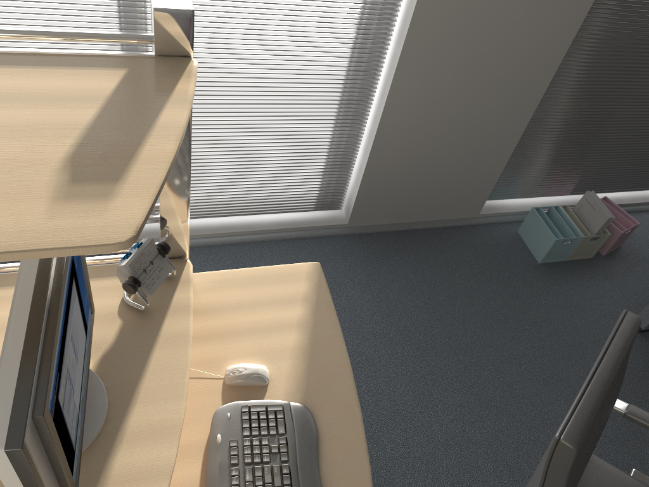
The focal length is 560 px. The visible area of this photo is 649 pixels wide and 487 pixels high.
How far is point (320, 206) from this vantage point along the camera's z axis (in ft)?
9.41

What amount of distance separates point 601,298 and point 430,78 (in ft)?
5.07

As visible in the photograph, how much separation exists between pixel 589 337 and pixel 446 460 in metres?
1.09

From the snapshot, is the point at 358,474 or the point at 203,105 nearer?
the point at 358,474

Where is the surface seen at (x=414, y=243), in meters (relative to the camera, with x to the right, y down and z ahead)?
(0.48, 0.00, 2.99)

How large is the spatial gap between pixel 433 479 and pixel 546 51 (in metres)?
1.84

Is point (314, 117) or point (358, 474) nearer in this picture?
point (358, 474)

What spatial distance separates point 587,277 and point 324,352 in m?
2.09

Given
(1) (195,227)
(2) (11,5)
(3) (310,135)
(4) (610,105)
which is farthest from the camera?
(4) (610,105)

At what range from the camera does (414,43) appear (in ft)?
7.28

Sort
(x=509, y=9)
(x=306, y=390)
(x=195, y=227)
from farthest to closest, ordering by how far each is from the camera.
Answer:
(x=195, y=227)
(x=509, y=9)
(x=306, y=390)

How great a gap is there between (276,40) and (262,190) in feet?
2.49

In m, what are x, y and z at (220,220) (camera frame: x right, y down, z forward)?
(-0.51, -0.11, 2.77)

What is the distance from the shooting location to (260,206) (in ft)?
9.03

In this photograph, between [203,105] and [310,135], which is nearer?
[203,105]

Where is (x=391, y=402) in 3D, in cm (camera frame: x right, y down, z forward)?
(28, 66, 232)

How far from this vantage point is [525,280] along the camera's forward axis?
117 inches

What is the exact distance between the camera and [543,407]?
2447mm

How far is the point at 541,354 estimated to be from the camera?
2.65m

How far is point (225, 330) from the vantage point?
1.55m

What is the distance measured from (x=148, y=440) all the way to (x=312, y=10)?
1588 mm

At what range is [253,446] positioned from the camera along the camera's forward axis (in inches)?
52.1

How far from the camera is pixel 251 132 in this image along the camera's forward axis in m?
2.41
